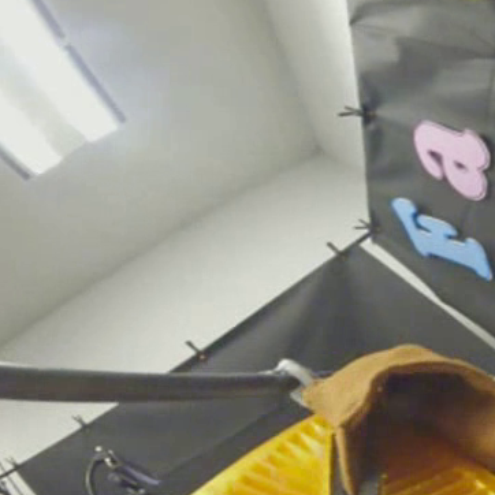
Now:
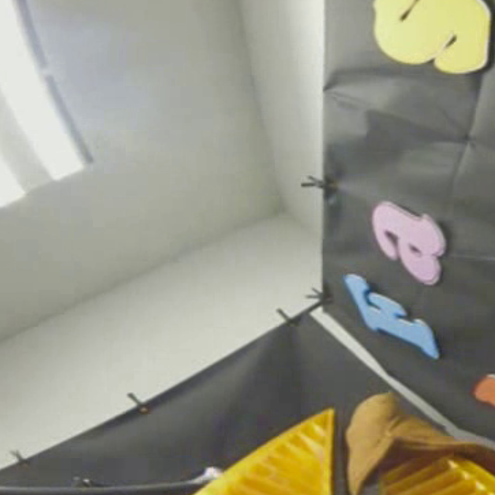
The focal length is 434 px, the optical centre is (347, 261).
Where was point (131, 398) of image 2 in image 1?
[190, 346]
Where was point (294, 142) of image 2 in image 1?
[324, 82]
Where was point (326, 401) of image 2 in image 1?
[377, 338]
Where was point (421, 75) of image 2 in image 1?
[444, 2]
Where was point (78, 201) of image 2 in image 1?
[116, 160]
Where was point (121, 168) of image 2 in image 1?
[154, 124]
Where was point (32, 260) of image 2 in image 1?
[77, 226]
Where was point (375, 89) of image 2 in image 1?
[401, 18]
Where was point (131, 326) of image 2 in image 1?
[184, 278]
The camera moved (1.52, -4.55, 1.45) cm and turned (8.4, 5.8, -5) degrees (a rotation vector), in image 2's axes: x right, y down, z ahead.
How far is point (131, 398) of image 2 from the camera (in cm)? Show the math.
Match in image 1: (190, 346)
Lens distortion: too large to triangulate
Depth ≈ 143.1 cm
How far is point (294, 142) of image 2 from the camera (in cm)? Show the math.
Match in image 1: (324, 82)
Lens distortion: too large to triangulate
Depth ≈ 161.0 cm
